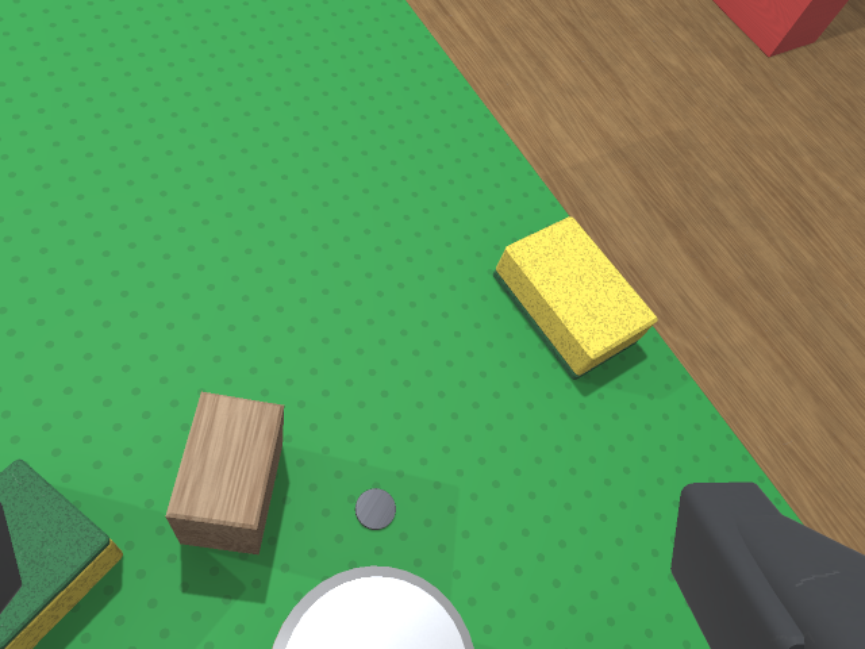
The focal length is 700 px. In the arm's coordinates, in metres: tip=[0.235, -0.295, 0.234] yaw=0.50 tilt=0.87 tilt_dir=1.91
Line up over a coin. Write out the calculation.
Coin: at (375, 509)
Where the gripper would land, going straight down: (305, 636)
Offset right in the picture ≈ 0.035 m
Offset up in the picture ≈ 0.071 m
Picture right, in the arm's axes = (cos(yaw), sin(yaw)) = (cos(0.50), sin(0.50)) = (0.878, 0.479)
Picture up, in the arm's axes = (-sin(yaw), cos(yaw)) = (-0.479, 0.878)
Move = offset right * picture right + offset up * picture up = 0.035 * (0.878, 0.479) + 0.071 * (-0.479, 0.878) = (-0.003, 0.079) m
New position = tip + move = (0.235, -0.295) + (-0.003, 0.079) = (0.232, -0.216) m
Distance to move = sqrt((-0.003)^2 + 0.079^2) = 0.079 m
Already lined up (within 0.02 m)? 0.079 >= 0.02, so no
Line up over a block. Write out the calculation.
Block: at (227, 473)
Where the gripper would land, going straight down: (305, 636)
Offset right in the picture ≈ -0.035 m
Offset up in the picture ≈ 0.069 m
Picture right, in the arm's axes = (cos(yaw), sin(yaw)) = (cos(0.50), sin(0.50)) = (0.878, 0.479)
Picture up, in the arm's axes = (-sin(yaw), cos(yaw)) = (-0.479, 0.878)
Move = offset right * picture right + offset up * picture up = -0.035 * (0.878, 0.479) + 0.069 * (-0.479, 0.878) = (-0.064, 0.044) m
New position = tip + move = (0.235, -0.295) + (-0.064, 0.044) = (0.171, -0.251) m
Distance to move = sqrt((-0.064)^2 + 0.044^2) = 0.078 m
Already lined up (within 0.02 m)? 0.078 >= 0.02, so no
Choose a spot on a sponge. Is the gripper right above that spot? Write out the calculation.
Sponge: at (573, 296)
Where the gripper would land, going straight down: (305, 636)
Offset right in the picture ≈ 0.146 m
Offset up in the picture ≈ 0.190 m
Picture right, in the arm's axes = (cos(yaw), sin(yaw)) = (cos(0.50), sin(0.50)) = (0.878, 0.479)
Picture up, in the arm's axes = (-sin(yaw), cos(yaw)) = (-0.479, 0.878)
Move = offset right * picture right + offset up * picture up = 0.146 * (0.878, 0.479) + 0.190 * (-0.479, 0.878) = (0.037, 0.237) m
New position = tip + move = (0.235, -0.295) + (0.037, 0.237) = (0.272, -0.058) m
Distance to move = sqrt(0.037^2 + 0.237^2) = 0.240 m
Lined up (within 0.02 m)? 0.240 >= 0.02, so no
